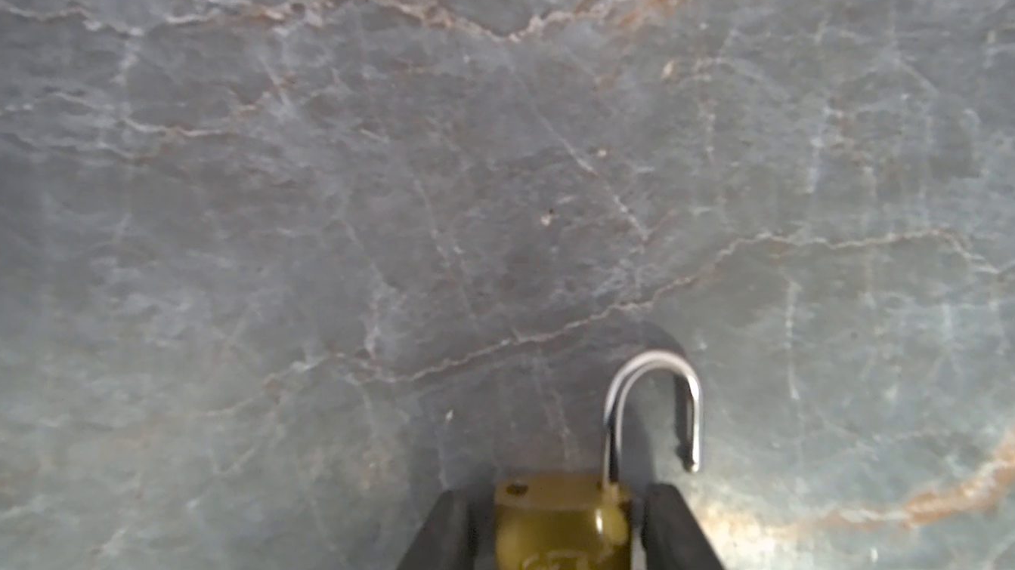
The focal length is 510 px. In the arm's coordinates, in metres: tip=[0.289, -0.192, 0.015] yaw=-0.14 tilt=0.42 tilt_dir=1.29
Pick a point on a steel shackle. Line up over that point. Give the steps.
Steel shackle: pixel (654, 405)
Spot straight below the gripper: (544, 525)
Gap right in the picture: about 0.022 m
Gap up in the picture: about 0.018 m
Picture right, in the arm's axes = (cos(yaw), sin(yaw)) = (cos(-0.14), sin(-0.14)) = (0.990, -0.140)
Picture up, in the arm's axes = (-sin(yaw), cos(yaw)) = (0.140, 0.990)
Move = gap right * picture right + gap up * picture up = 0.022 * (0.990, -0.140) + 0.018 * (0.140, 0.990) = (0.024, 0.015) m
Target = tip + move = (0.289, -0.192) + (0.024, 0.015) = (0.313, -0.177) m
Length of the move = sqrt(0.024^2 + 0.015^2) = 0.028 m
Lined up before the move (within 0.02 m)? 0.028 >= 0.02, so no
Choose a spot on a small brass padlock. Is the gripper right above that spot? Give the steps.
Small brass padlock: pixel (561, 568)
Spot straight below the gripper: (544, 525)
Gap right in the picture: about 0.003 m
Gap up in the picture: about -0.005 m
Picture right, in the arm's axes = (cos(yaw), sin(yaw)) = (cos(-0.14), sin(-0.14)) = (0.990, -0.140)
Picture up, in the arm's axes = (-sin(yaw), cos(yaw)) = (0.140, 0.990)
Move = gap right * picture right + gap up * picture up = 0.003 * (0.990, -0.140) + (-0.005) * (0.140, 0.990) = (0.002, -0.005) m
Target = tip + move = (0.289, -0.192) + (0.002, -0.005) = (0.291, -0.197) m
Length of the move = sqrt(0.002^2 + (-0.005)^2) = 0.005 m
Lined up (within 0.02 m)? 0.005 < 0.02, so yes
